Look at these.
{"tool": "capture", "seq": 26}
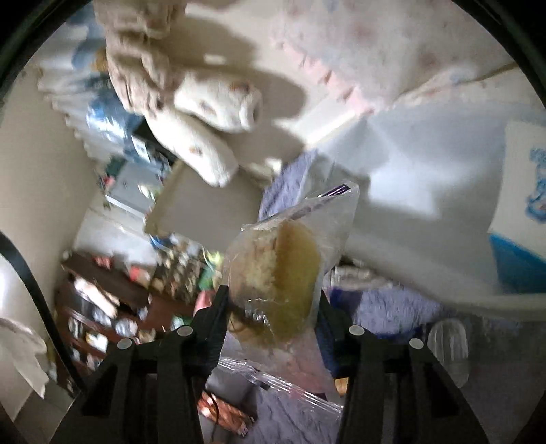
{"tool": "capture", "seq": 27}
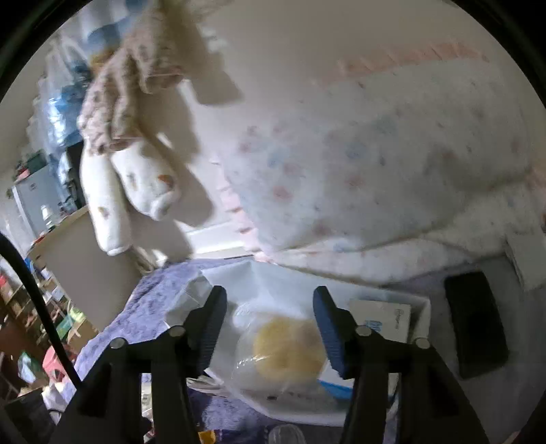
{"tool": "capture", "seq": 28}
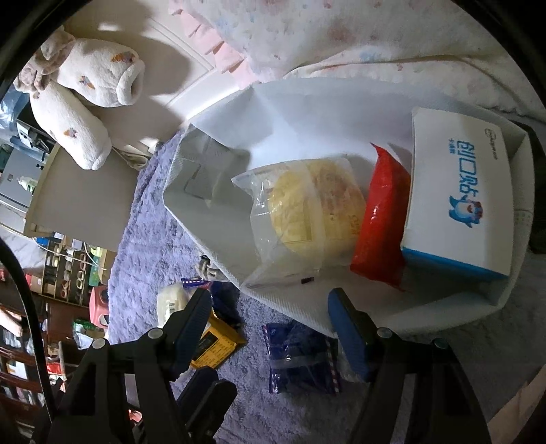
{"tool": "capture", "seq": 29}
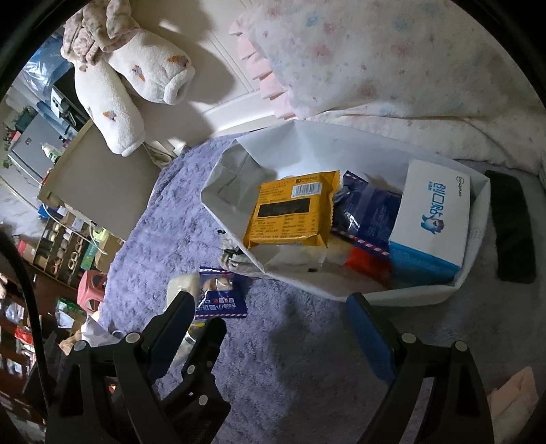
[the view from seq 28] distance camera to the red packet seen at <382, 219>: 12.7 cm
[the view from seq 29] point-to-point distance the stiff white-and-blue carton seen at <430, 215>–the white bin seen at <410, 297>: 6.3 cm
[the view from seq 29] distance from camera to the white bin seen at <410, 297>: 12.9 cm
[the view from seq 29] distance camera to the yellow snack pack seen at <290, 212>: 19.5 cm
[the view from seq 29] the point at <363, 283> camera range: 18.0 cm
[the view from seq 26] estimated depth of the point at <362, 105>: 28.0 cm
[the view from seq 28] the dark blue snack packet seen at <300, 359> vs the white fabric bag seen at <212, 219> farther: the white fabric bag
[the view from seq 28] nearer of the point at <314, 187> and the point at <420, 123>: the point at <420, 123>
